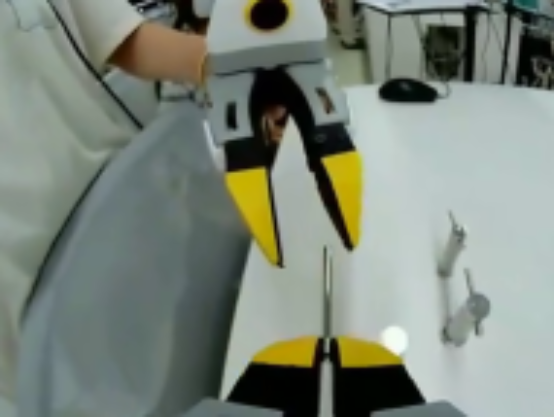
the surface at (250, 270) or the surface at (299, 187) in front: the surface at (250, 270)
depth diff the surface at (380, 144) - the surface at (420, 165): 48 mm
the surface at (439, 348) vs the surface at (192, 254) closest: the surface at (439, 348)
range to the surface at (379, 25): 1598 mm
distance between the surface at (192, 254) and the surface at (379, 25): 2066 mm
